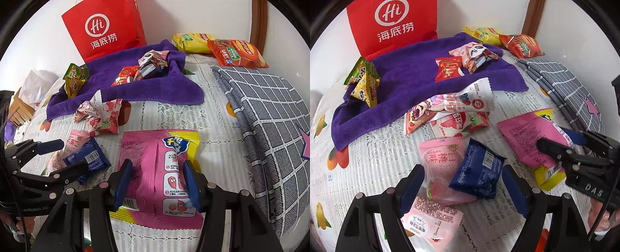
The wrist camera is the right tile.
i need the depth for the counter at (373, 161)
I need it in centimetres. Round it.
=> ~13 cm.
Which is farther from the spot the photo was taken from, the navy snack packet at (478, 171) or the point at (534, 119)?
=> The point at (534, 119).
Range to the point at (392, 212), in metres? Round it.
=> ~0.05 m.
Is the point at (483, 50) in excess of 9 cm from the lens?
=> Yes.
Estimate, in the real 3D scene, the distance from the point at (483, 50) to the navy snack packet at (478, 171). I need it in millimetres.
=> ~205 mm.
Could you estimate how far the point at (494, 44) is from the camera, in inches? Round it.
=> ~13 in.
